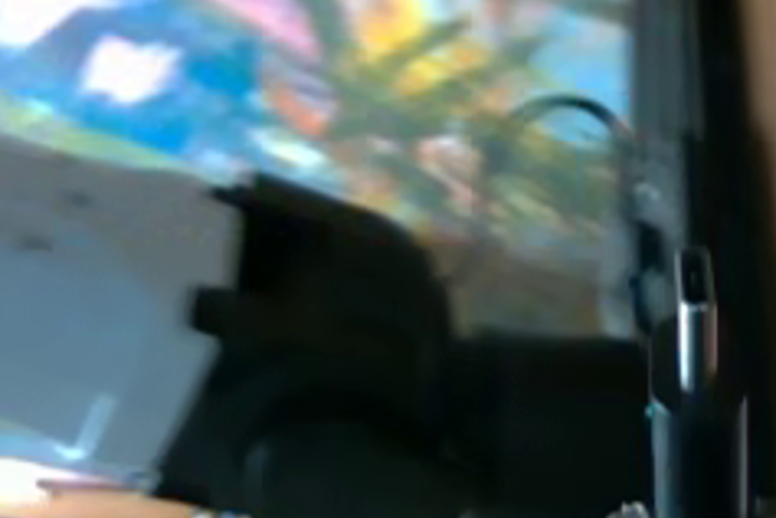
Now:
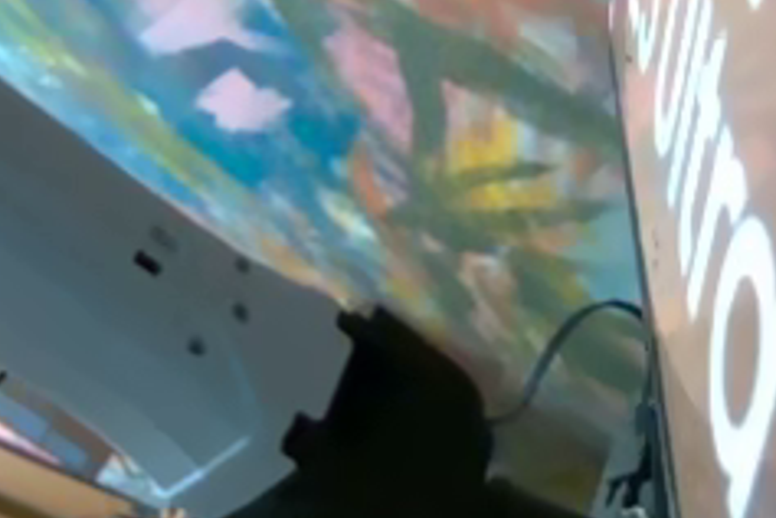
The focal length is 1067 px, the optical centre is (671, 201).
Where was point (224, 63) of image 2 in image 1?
[92, 33]
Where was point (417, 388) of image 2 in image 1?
[337, 252]
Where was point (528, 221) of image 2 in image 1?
[468, 86]
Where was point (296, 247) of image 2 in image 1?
hidden
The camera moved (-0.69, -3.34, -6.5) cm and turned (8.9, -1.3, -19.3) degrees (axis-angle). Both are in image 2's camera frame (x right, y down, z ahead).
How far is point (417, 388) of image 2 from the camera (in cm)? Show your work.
Match in image 1: (337, 252)
Lens distortion: small
Corrected for the turn = (337, 252) rotated by (-8.9, 1.3, 19.3) degrees = (334, 306)
Disparity in x = 334 - 417 = -83 px
Pixels from centre = 334 - 671 = -337 px
Depth = (focal length * move right - pixels from centre * move ahead) / disparity = (1067 * (-0.69) - (-337) * (-6.5)) / (-83) = (-736.23 - 2190.5) / (-83) = -2926.73 / (-83) = 35.3 cm
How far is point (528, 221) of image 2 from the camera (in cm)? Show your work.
Match in image 1: (468, 86)
Lens distortion: small
Corrected for the turn = (468, 86) rotated by (-8.9, 1.3, 19.3) degrees = (516, 193)
Disparity in y = 193 - 221 = -28 px
Pixels from centre = 193 - 201 = -8 px
Depth = (focal length * move down - pixels from centre * move ahead) / disparity = (1067 * (-3.34) - (-8) * (-6.5)) / (-28) = (-3563.78 - 52) / (-28) = -3615.78 / (-28) = 129.1 cm
